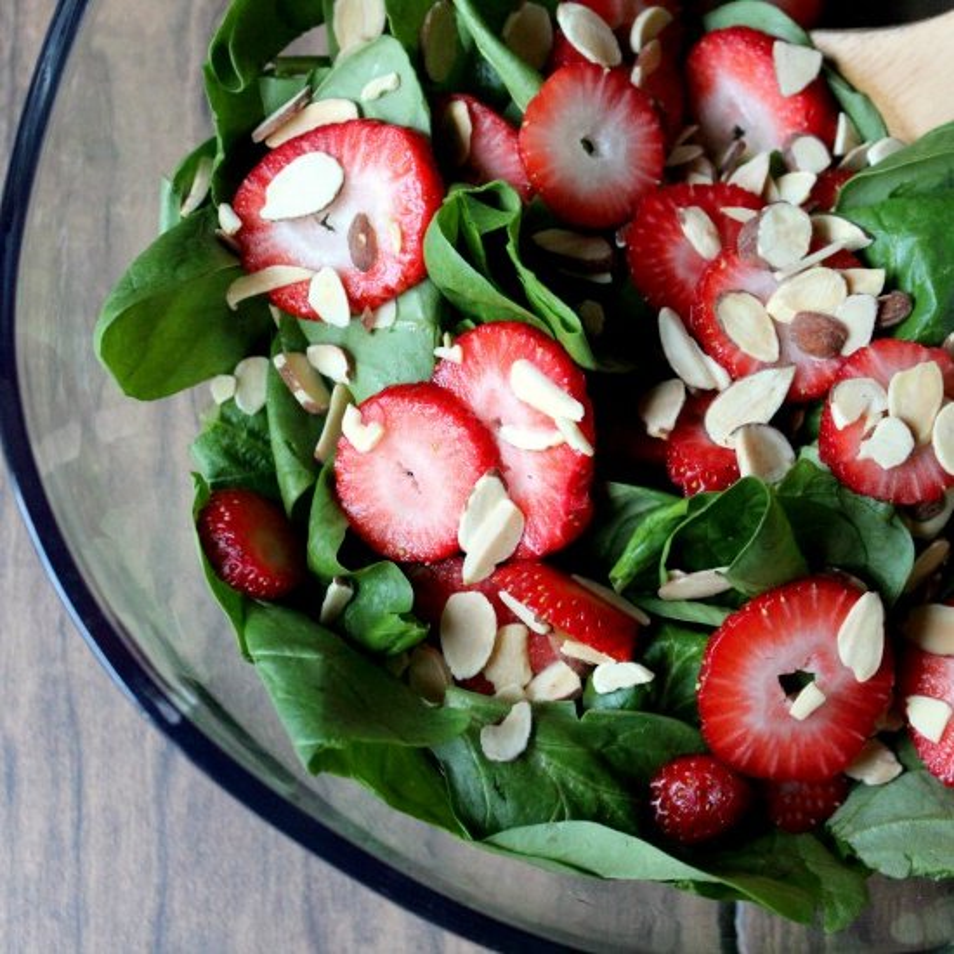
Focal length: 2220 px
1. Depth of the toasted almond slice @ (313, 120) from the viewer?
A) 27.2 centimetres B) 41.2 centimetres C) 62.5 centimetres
B
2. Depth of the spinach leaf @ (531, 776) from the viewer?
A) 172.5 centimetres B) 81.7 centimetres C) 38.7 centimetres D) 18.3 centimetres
C
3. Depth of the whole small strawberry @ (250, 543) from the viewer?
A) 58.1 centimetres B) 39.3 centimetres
B
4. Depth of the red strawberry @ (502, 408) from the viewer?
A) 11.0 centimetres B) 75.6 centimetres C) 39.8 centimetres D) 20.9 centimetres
C
